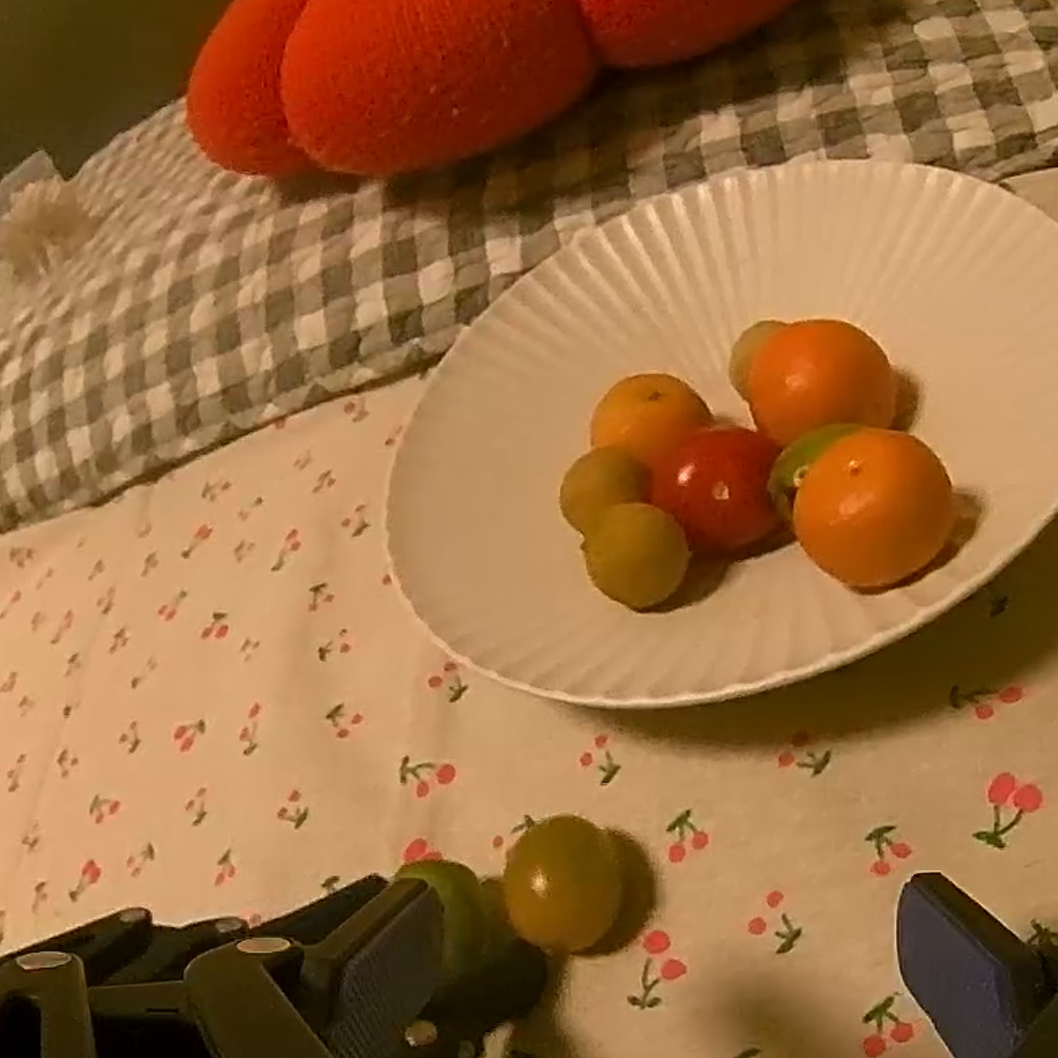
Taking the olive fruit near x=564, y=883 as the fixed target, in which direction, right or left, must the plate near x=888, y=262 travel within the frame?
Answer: left
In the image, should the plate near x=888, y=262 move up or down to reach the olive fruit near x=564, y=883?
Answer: down
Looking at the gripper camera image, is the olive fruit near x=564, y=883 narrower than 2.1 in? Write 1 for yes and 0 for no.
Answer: 1
